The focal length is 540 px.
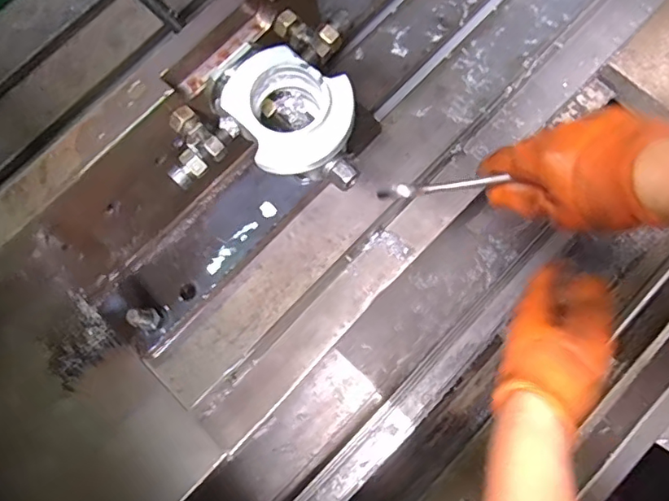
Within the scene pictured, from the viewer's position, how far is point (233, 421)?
701 mm

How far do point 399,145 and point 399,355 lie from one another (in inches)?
15.90

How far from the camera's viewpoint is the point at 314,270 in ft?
2.218

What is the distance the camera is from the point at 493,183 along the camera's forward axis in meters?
0.440

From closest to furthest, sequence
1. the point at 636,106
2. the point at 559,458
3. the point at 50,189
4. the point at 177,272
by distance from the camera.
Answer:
1. the point at 559,458
2. the point at 50,189
3. the point at 177,272
4. the point at 636,106

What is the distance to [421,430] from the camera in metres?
1.112

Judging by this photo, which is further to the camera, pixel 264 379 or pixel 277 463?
pixel 277 463

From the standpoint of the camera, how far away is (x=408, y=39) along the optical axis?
74.1 cm

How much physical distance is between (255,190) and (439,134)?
25.4 centimetres

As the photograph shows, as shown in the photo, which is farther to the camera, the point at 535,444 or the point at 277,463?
the point at 277,463

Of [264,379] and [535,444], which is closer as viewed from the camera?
[535,444]

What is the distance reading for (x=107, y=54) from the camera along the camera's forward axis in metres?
0.739

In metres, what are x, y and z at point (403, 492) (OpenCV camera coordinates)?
(0.138, 0.487, 1.089)

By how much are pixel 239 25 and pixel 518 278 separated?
2.314ft

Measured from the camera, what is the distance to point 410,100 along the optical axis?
0.717m

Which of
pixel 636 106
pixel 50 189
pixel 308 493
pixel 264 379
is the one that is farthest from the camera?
pixel 636 106

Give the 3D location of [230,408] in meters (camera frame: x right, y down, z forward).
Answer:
(-0.134, 0.204, 0.699)

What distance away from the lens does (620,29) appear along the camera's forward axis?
842 mm

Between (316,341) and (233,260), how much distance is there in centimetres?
16.6

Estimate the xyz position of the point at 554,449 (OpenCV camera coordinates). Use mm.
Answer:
(153, 138, 376)

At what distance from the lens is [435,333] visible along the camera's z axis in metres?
0.966

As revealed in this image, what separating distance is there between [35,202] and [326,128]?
25.0 centimetres

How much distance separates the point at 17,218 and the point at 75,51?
1.265 feet
